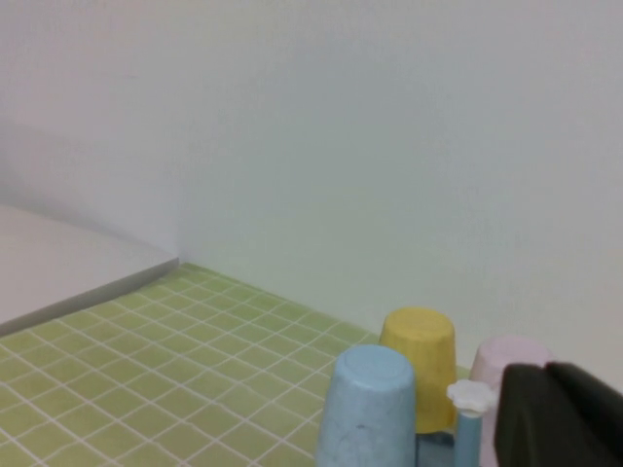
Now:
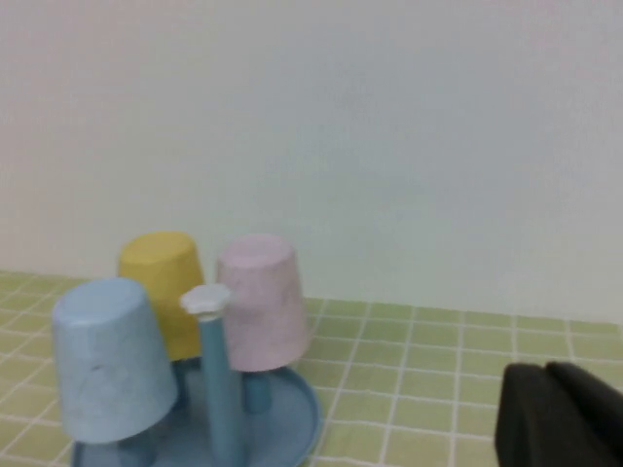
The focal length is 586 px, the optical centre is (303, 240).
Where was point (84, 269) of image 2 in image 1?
[329, 307]
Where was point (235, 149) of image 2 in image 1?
[501, 235]
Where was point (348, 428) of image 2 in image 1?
out of view
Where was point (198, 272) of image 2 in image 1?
[452, 356]
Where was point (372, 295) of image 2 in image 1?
hidden
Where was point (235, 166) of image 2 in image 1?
[496, 251]
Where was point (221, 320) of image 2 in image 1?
[481, 419]
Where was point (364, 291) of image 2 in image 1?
hidden
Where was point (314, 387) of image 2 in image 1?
out of view
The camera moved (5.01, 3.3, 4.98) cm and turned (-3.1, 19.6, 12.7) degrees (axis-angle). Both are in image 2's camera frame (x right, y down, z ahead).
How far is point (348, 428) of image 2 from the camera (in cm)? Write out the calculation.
Match in image 1: out of view, so can't triangulate
Estimated depth ≈ 46.0 cm
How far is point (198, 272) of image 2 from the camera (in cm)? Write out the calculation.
Match in image 1: (452, 356)
Lens distortion: small
Corrected for the turn = (452, 356) rotated by (3.1, -19.6, -12.7) degrees = (267, 308)
Parallax in x = 267 - 198 = 69 px
Pixels from centre = 267 - 303 = -36 px
Depth = (focal length * move right - pixels from centre * move ahead) / parallax = (586 * 5.01 - (-36) * 4.98) / 69 = (2935.86 - (-179.28)) / 69 = 3115.14 / 69 = 45.1 cm
